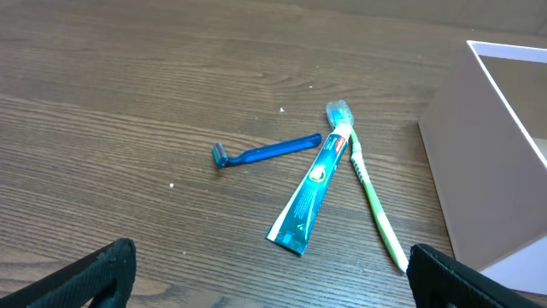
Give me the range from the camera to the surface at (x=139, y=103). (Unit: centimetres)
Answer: ~33.0cm.
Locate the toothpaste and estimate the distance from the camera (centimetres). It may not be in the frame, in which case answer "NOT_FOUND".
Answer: (x=312, y=190), 24.4cm
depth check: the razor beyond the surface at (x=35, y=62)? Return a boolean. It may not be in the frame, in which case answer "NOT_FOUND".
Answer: False.
